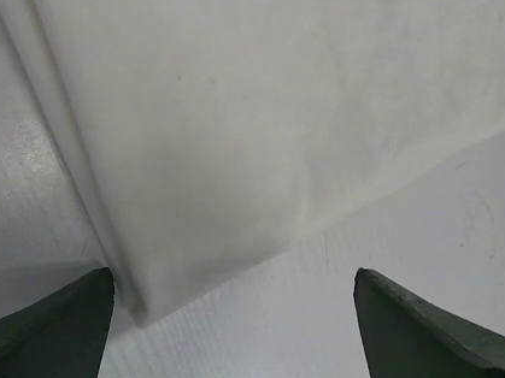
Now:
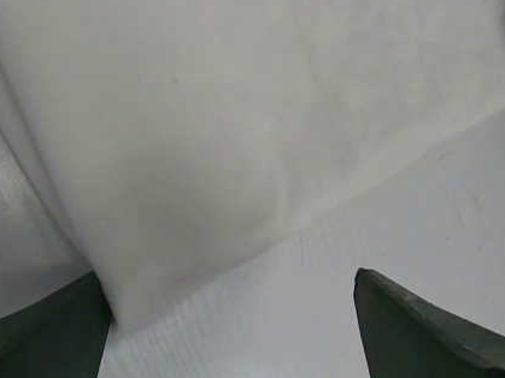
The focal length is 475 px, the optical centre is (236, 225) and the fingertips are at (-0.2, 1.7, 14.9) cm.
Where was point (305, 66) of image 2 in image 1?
[333, 74]
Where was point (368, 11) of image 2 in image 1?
[393, 24]
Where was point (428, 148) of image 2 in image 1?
[446, 158]
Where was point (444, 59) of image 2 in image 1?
[462, 73]
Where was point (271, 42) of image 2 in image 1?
[303, 50]
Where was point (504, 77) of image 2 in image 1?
out of view
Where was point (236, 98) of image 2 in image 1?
[268, 101]
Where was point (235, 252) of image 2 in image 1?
[259, 249]
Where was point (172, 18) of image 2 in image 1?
[213, 22]
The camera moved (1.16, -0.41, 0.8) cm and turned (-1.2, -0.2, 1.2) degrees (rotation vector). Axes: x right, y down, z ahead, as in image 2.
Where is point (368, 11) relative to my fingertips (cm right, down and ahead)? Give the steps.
Same point in image 1: (393, 24)
Lens distortion: small
With the camera's turn undone = (393, 24) rotated by (1.2, 0.2, -1.2) degrees = (392, 9)
Disparity in x = 392 - 368 = 24 px
Pixels from centre = 392 - 236 = 156 px
Depth = (focal length · move right - pixels from centre · move ahead) / disparity = (475 · 1.16 - 156 · 0.8) / 24 = (551 - 124.8) / 24 = 426.2 / 24 = 17.8 cm
Right of the camera = (x - centre x) · depth / focal length = (368 - 236) · 17.8 / 475 = 4.9 cm
Down from the camera = (y - centre y) · depth / focal length = (11 - 225) · 17.8 / 475 = -8.0 cm
Offset = (right, down, depth) - fingertips = (4.9, -8.0, 17.8) - (-0.2, 1.7, 14.9) = (5.1, -9.7, 2.9) cm
Is that point where the fingertips would close? no
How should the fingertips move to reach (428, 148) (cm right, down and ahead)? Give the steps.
Same point in image 1: (446, 158)
Lens distortion: small
With the camera's turn undone = (446, 158) rotated by (1.2, 0.2, -1.2) degrees = (447, 143)
Disparity in x = 447 - 428 = 19 px
Pixels from centre = 447 - 236 = 211 px
Depth = (focal length · move right - pixels from centre · move ahead) / disparity = (475 · 1.16 - 211 · 0.8) / 19 = (551 - 168.8) / 19 = 382.2 / 19 = 20.1 cm
Right of the camera = (x - centre x) · depth / focal length = (428 - 236) · 20.1 / 475 = 8.1 cm
Down from the camera = (y - centre y) · depth / focal length = (148 - 225) · 20.1 / 475 = -3.3 cm
Offset = (right, down, depth) - fingertips = (8.1, -3.3, 20.1) - (-0.2, 1.7, 14.9) = (8.3, -5.0, 5.2) cm
Is that point where the fingertips would close? no
